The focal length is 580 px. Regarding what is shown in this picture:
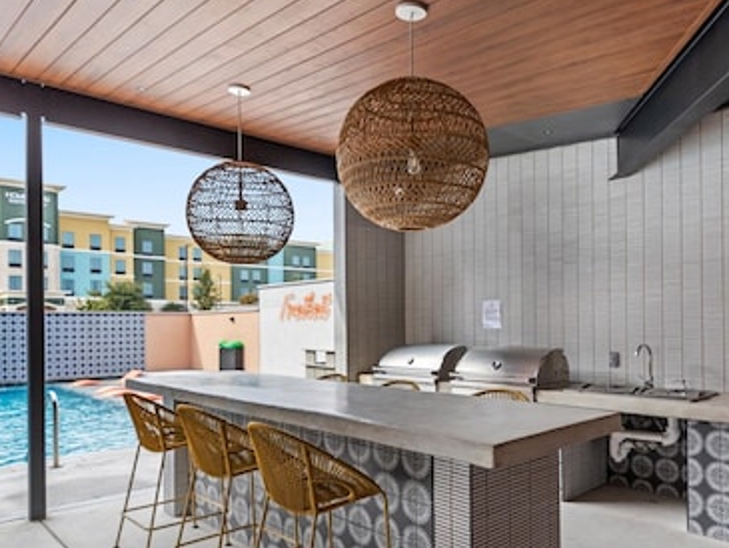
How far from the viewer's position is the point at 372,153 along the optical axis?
82.0 inches

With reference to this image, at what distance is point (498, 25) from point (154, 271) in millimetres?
24431

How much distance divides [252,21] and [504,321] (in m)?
2.97

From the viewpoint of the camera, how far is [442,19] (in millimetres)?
2603

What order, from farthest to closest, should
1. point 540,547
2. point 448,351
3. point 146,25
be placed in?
point 448,351
point 146,25
point 540,547

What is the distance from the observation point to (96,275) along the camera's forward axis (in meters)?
21.9

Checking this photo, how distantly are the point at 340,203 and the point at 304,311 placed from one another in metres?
3.48

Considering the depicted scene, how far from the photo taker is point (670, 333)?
3679 mm

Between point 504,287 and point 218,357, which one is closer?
point 504,287

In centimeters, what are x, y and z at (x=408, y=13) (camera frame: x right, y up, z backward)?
(20, 111, -253)

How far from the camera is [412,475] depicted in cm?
217

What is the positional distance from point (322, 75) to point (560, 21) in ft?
4.37

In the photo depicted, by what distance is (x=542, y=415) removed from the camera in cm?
204

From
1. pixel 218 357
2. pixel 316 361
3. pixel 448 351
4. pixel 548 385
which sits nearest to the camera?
pixel 548 385

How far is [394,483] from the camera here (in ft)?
7.46

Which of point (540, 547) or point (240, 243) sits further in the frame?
point (240, 243)

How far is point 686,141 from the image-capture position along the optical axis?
3.69 metres

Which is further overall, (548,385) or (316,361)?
(316,361)

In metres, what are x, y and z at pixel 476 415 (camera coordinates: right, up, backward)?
(0.42, -0.53, -2.09)

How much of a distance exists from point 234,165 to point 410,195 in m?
1.25

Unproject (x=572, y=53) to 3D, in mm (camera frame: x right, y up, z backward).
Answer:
(1056, 1109, -2896)

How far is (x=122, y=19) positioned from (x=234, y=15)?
519mm

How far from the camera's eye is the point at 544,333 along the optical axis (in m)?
4.39
